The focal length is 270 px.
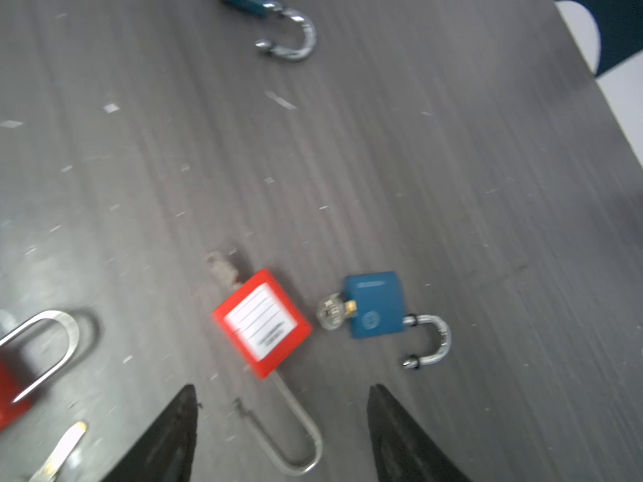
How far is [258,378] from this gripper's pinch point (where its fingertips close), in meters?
0.080

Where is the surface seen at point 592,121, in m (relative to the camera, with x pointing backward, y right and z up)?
(-0.311, 0.266, 0.112)

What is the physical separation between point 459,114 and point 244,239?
0.712ft

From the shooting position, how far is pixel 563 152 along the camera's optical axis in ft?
0.950

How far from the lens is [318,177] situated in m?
0.202

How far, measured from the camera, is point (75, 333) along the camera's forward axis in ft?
0.444

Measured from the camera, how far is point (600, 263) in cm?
27.4

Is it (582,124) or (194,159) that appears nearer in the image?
(194,159)

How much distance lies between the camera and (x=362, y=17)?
24.6cm

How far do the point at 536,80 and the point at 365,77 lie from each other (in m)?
0.186

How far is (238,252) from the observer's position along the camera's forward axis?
0.568 feet

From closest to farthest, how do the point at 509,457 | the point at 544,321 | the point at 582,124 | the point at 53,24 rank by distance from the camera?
1. the point at 53,24
2. the point at 509,457
3. the point at 544,321
4. the point at 582,124

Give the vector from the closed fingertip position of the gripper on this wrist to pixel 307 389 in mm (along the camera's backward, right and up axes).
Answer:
(-78, 4, -37)

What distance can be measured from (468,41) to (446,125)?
96 mm

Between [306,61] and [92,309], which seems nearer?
[92,309]

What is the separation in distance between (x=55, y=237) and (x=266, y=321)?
13.4 centimetres

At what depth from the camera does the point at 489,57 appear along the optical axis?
286 millimetres

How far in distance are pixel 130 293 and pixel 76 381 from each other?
5.1 cm

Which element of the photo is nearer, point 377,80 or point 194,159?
point 194,159

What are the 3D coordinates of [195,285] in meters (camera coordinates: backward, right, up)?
(-0.161, -0.080, -0.026)

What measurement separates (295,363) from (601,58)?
0.436 m

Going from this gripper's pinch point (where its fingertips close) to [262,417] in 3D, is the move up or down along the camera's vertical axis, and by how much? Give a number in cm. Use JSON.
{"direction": "down", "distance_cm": 4.9}

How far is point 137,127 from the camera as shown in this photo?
0.167 metres

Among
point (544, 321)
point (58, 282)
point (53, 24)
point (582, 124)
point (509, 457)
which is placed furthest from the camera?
point (582, 124)

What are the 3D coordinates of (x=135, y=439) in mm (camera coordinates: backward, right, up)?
(-136, -103, -103)

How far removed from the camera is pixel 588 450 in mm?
230

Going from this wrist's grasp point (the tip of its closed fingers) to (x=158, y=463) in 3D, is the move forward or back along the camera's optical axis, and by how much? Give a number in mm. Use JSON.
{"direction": "back", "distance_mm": 32}
